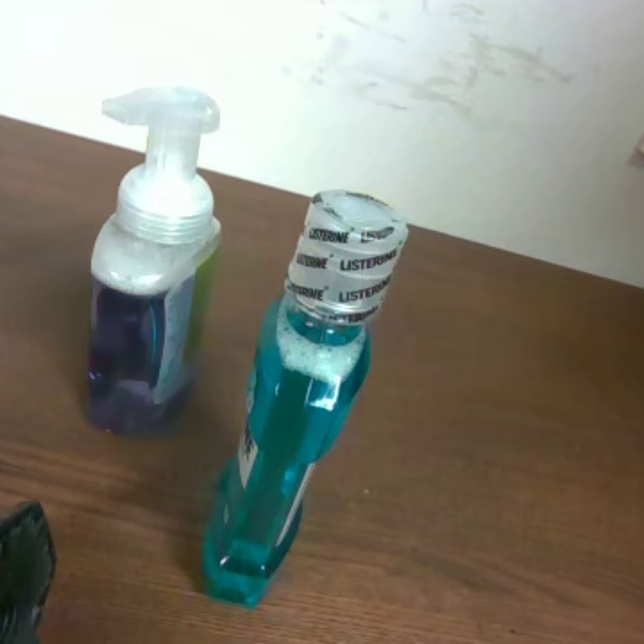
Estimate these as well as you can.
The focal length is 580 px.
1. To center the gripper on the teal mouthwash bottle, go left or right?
Left
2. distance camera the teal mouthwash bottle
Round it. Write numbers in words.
Seven inches
